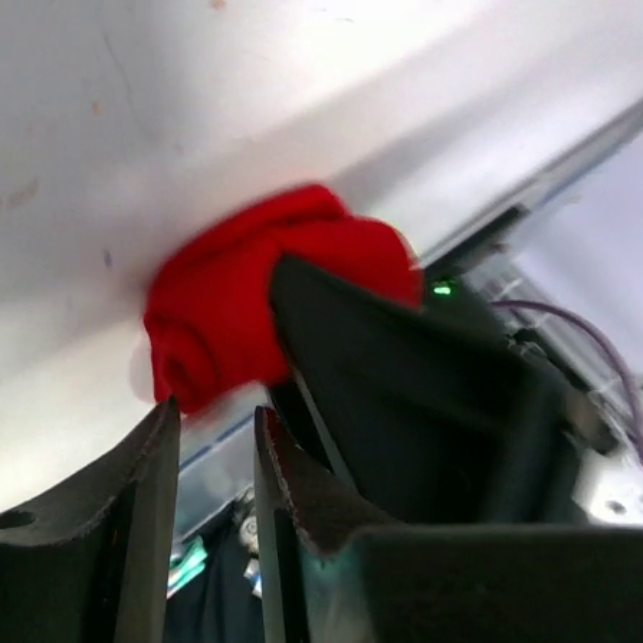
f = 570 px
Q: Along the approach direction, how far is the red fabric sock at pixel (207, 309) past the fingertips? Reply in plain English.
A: Along where the gripper points, the separation between its tips and the red fabric sock at pixel (207, 309) is 0.028 m.
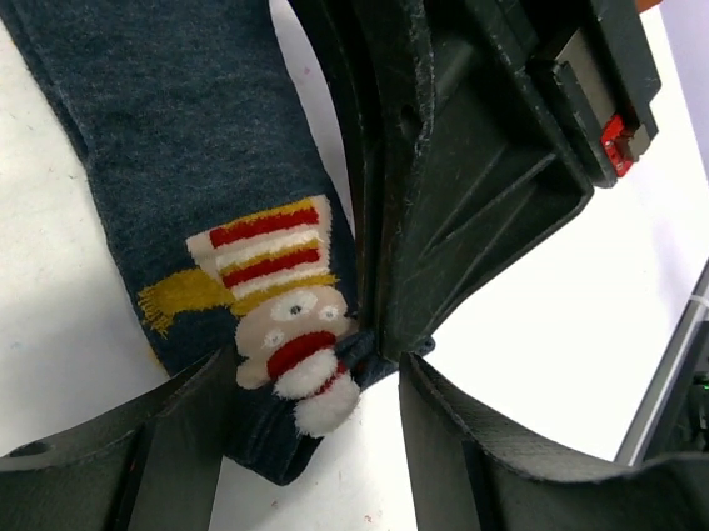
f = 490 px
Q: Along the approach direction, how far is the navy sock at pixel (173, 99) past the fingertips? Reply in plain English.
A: Along where the gripper points, the separation between its tips and the navy sock at pixel (173, 99) is 0.055 m.
